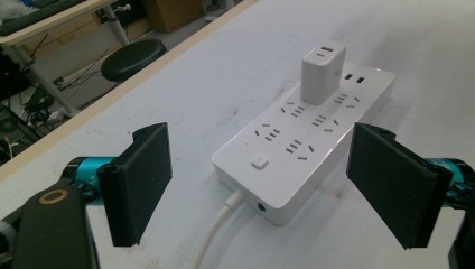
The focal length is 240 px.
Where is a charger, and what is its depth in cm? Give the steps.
Location: (320, 72)
Endpoints: (314, 104), (326, 43)
Size in pixels = sqrt((326 - 314)^2 + (104 - 43)^2) = 62 px
Actual size ≈ 6.3 cm
Distance = focal length * actual size / size in pixels = 240 * 6.3 / 62 = 24.4 cm
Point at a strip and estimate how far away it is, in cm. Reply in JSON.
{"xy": [291, 151], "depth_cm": 22.2}
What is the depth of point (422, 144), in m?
0.237
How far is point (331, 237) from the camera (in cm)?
19.2
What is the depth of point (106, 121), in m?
0.366
